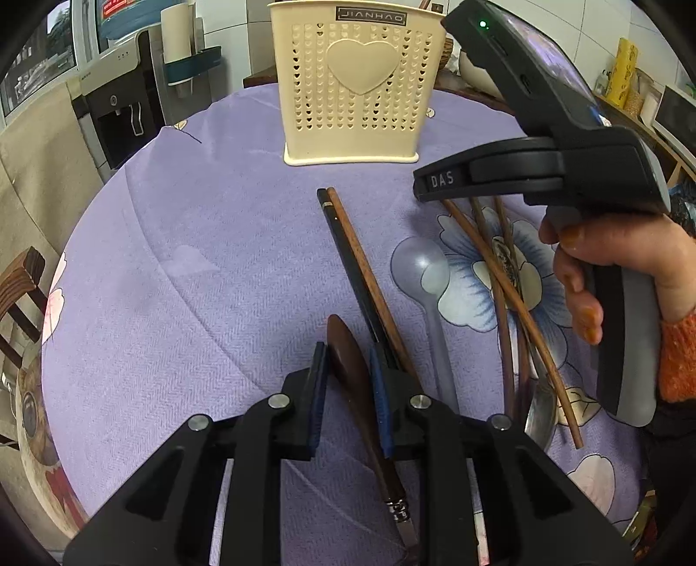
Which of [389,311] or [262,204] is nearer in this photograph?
[389,311]

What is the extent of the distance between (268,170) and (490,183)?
0.198 m

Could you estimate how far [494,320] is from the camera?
143 millimetres

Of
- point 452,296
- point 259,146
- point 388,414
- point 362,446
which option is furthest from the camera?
point 259,146

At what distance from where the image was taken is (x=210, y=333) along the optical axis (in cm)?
13.1

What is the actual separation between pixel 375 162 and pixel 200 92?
771 millimetres

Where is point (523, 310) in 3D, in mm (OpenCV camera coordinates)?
(105, 17, 135)

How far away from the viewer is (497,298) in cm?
15.0

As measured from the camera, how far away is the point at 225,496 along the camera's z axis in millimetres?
79

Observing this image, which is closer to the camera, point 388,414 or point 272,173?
point 388,414

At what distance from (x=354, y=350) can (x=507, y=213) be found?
18.7cm

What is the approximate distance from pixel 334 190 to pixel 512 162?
0.483 ft

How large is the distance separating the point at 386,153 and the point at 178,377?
24.7cm

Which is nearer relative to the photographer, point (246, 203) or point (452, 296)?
point (452, 296)

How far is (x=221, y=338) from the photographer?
13.0 centimetres

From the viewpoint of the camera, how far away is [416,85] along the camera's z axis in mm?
175

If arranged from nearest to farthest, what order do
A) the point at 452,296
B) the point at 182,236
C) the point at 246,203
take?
the point at 452,296 < the point at 182,236 < the point at 246,203

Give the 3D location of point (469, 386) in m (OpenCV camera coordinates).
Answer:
(0.063, 0.054, 0.120)

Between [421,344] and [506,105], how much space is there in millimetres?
744

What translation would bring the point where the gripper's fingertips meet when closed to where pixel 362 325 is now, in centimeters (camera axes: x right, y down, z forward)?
(0.8, -1.2, 0.9)

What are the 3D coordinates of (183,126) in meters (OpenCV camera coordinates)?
(-0.257, -0.243, 0.307)

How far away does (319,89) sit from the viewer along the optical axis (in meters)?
0.174

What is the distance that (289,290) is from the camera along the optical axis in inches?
5.91

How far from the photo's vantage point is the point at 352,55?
148mm

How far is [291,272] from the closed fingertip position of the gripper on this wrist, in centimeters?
5.9

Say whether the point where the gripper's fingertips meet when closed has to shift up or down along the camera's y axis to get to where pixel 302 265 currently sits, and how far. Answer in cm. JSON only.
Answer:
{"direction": "up", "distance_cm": 4.5}

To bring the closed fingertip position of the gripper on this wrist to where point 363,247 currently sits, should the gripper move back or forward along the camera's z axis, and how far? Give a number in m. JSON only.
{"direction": "forward", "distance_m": 0.041}
